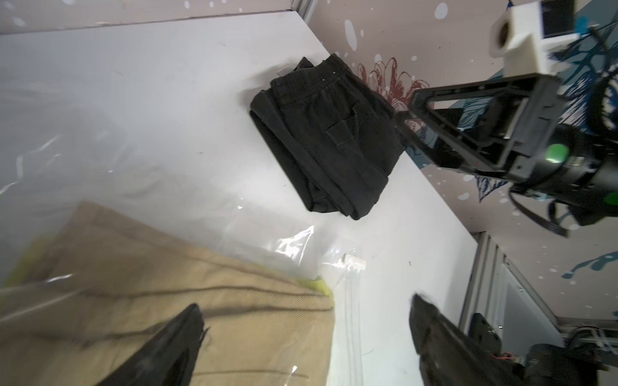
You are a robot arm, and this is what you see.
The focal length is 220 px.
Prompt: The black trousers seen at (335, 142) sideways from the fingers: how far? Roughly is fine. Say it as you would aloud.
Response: Right by forty-seven millimetres

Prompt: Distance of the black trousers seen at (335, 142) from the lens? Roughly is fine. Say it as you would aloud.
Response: Three hundred fifty-nine millimetres

